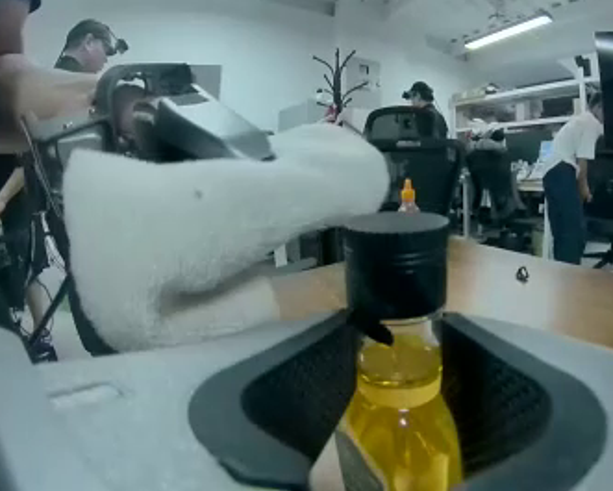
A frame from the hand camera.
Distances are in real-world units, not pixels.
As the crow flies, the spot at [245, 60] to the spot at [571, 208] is 310 centimetres.
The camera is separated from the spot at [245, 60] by 249 centimetres.
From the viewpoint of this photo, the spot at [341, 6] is 249 centimetres away.
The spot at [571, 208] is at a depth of 122 centimetres.
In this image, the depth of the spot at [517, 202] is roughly 193 centimetres.
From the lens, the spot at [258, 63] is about 254 centimetres away.
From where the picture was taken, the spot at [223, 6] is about 228 centimetres away.
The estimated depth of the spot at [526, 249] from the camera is 225 centimetres.
